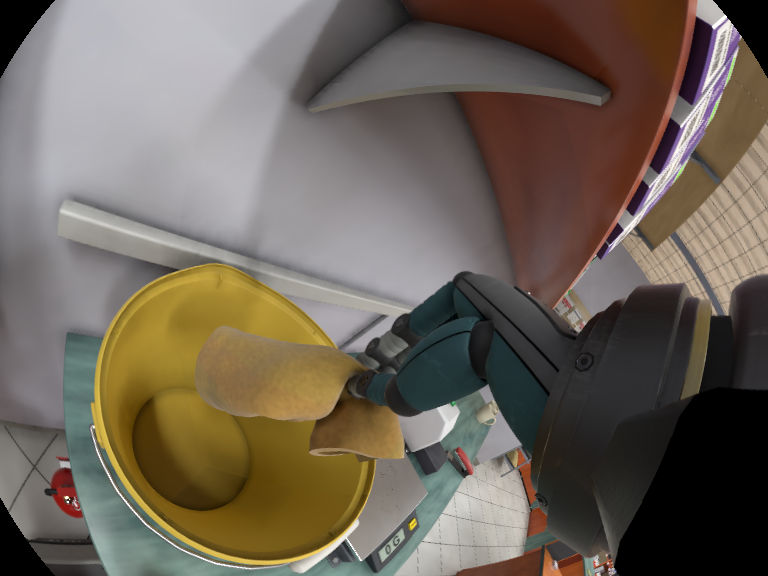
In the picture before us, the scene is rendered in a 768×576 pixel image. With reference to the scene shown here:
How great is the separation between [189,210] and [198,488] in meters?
0.382

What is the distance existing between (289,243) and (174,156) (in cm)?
18.8

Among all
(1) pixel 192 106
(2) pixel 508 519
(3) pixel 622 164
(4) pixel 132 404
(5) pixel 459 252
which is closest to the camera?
(3) pixel 622 164

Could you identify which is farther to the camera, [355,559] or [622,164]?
[355,559]

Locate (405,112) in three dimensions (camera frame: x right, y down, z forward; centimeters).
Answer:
(2.3, -19.1, 24.2)

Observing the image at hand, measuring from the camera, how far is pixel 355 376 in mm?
137

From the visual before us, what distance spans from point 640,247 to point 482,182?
270.30 inches

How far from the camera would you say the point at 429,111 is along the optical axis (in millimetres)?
252

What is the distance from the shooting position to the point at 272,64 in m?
0.146

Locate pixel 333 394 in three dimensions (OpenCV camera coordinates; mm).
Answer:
(-26, 54, 125)

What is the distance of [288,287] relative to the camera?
0.364m

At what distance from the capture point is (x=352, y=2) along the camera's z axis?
12.1cm

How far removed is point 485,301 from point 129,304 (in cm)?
24.0

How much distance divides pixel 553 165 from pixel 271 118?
0.254 meters

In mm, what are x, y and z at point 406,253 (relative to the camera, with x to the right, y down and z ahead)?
(42, -64, 487)

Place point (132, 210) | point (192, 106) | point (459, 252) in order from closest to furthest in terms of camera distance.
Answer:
point (192, 106) < point (132, 210) < point (459, 252)

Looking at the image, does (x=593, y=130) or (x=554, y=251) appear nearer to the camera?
(x=593, y=130)

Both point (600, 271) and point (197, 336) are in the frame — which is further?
point (600, 271)

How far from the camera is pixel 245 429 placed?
1.200 feet

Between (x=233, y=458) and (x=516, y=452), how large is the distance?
4.602 m

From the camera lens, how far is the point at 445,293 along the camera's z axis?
0.397 feet

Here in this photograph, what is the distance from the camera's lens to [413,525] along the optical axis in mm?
440

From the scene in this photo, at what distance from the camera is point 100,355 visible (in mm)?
95
